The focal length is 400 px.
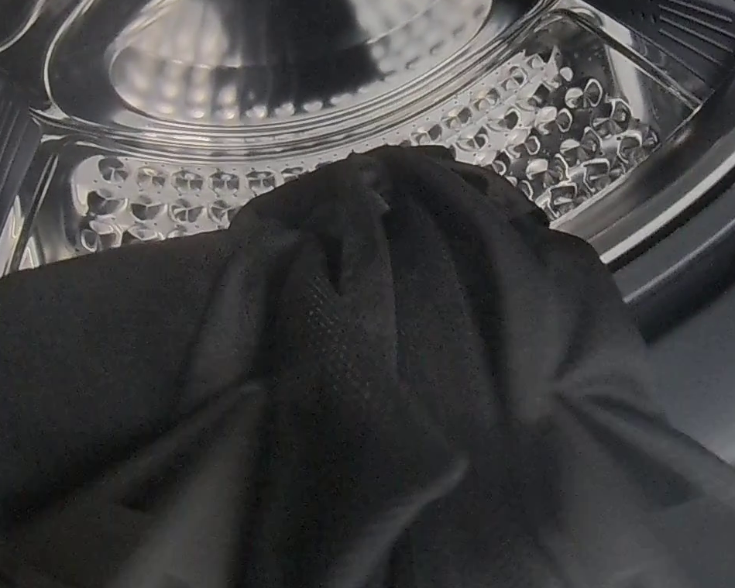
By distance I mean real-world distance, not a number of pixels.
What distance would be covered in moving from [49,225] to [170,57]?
0.446 feet

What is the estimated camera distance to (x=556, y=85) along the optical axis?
0.795 feet

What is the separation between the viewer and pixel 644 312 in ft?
0.340

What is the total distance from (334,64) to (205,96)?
102 mm

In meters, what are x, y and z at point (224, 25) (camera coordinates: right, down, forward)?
(-0.098, -0.170, 0.218)

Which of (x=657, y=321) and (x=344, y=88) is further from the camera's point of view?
(x=344, y=88)

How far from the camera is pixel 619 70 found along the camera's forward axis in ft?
0.685

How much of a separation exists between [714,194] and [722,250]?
18 mm

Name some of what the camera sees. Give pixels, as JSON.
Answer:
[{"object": "garment", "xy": [378, 421]}]

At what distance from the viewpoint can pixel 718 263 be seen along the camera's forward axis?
0.306 feet

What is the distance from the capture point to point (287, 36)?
241 millimetres

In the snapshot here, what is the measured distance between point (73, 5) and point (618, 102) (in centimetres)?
35.3

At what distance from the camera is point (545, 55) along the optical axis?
0.820 ft

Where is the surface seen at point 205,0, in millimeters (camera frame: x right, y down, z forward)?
(-105, -174, 195)

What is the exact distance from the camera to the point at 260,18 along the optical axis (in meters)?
0.221

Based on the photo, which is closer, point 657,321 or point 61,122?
point 657,321

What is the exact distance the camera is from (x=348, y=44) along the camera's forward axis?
263mm

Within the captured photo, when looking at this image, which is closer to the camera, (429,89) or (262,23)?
(262,23)
